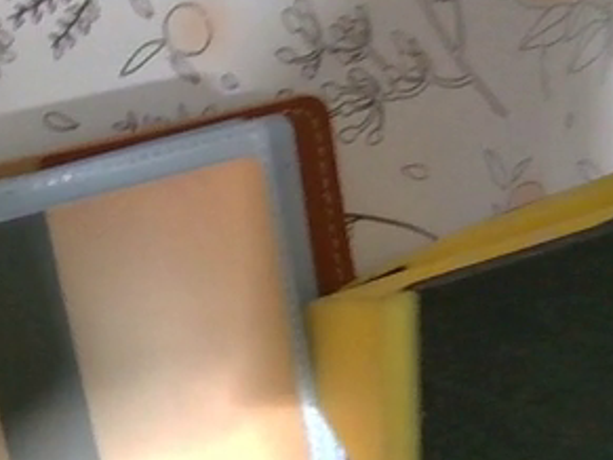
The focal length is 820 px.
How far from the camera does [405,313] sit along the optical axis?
11.4cm

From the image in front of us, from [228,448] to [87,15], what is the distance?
7.4 centimetres

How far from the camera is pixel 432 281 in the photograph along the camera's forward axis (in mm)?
113

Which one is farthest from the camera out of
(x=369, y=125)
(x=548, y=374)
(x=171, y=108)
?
(x=369, y=125)

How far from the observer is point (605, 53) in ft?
0.68

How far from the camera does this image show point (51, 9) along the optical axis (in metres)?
0.12

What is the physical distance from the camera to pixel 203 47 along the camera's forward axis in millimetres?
139

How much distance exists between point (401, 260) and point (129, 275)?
0.06 meters

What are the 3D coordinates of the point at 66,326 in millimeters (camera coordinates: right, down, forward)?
(-34, 14, 114)

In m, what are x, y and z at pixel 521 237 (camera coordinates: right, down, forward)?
(0.031, 0.001, 0.126)

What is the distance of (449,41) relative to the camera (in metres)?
0.18

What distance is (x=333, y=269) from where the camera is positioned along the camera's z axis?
0.16m

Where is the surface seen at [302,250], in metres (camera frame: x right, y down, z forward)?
(-0.001, 0.003, 0.147)

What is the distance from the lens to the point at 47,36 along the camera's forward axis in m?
0.12

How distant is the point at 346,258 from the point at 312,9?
0.05 metres

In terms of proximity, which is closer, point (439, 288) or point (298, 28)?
point (439, 288)

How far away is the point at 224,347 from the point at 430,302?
0.04 metres

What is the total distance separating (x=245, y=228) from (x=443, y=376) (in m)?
0.04

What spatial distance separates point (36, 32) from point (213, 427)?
0.07 meters

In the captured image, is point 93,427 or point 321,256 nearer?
point 93,427

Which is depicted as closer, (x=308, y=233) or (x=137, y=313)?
(x=137, y=313)

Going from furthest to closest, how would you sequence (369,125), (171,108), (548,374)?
(369,125), (171,108), (548,374)

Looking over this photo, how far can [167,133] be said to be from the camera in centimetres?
13.6
